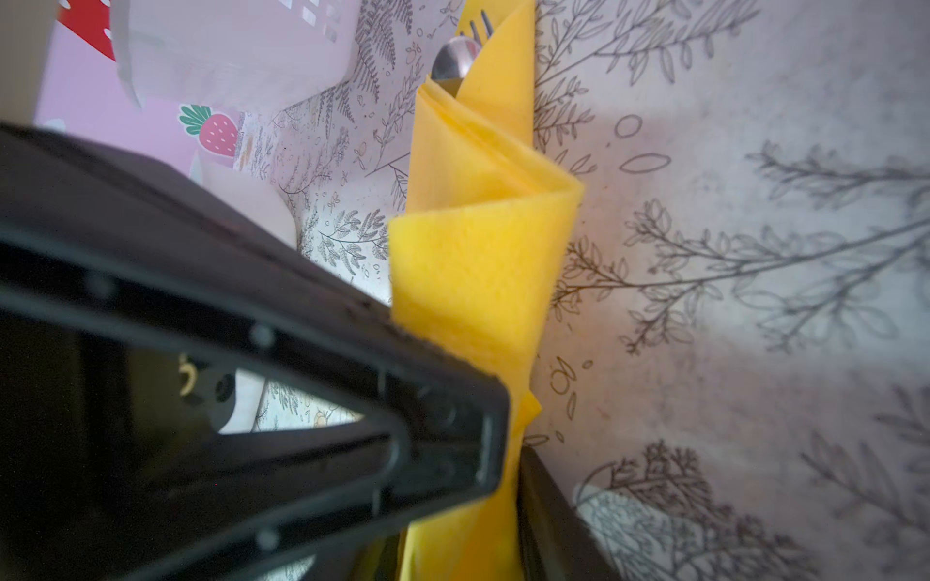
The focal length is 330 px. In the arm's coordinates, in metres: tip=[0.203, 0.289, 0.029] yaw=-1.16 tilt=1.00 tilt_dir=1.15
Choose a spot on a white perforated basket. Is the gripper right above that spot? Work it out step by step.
White perforated basket: pixel (226, 50)
Where the gripper would land: (495, 456)
Gap right in the picture ≈ -0.113 m
Gap up in the picture ≈ 0.178 m
Picture right, in the arm's axes = (cos(yaw), sin(yaw)) = (cos(-1.16), sin(-1.16)) = (0.399, -0.917)
Picture up, in the arm's axes = (-sin(yaw), cos(yaw)) = (0.917, 0.399)
Move = gap right × picture right + gap up × picture up = -0.113 × (0.399, -0.917) + 0.178 × (0.917, 0.399) = (0.118, 0.175) m
Target = tip + move = (0.203, 0.289) + (0.118, 0.175) = (0.321, 0.464) m
Length of the move = √(0.118² + 0.175²) = 0.211 m
Lined up (within 0.02 m)? 0.211 ≥ 0.02, so no
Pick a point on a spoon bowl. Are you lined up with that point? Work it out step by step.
Spoon bowl: pixel (451, 58)
Where the gripper would land: (495, 456)
Gap right in the picture ≈ -0.002 m
Gap up in the picture ≈ 0.132 m
Picture right, in the arm's axes = (cos(yaw), sin(yaw)) = (cos(-1.16), sin(-1.16)) = (0.399, -0.917)
Picture up, in the arm's axes = (-sin(yaw), cos(yaw)) = (0.917, 0.399)
Move = gap right × picture right + gap up × picture up = -0.002 × (0.399, -0.917) + 0.132 × (0.917, 0.399) = (0.120, 0.055) m
Target = tip + move = (0.203, 0.289) + (0.120, 0.055) = (0.323, 0.344) m
Length of the move = √(0.120² + 0.055²) = 0.132 m
Lined up (within 0.02 m)? 0.132 ≥ 0.02, so no
